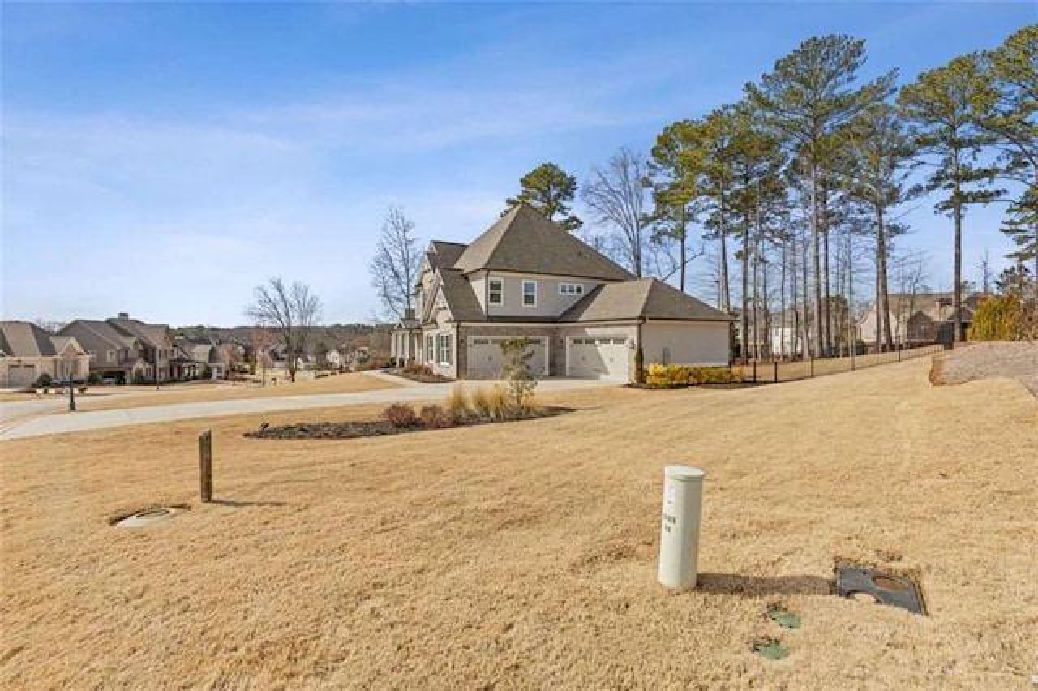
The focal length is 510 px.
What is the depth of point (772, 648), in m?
3.039
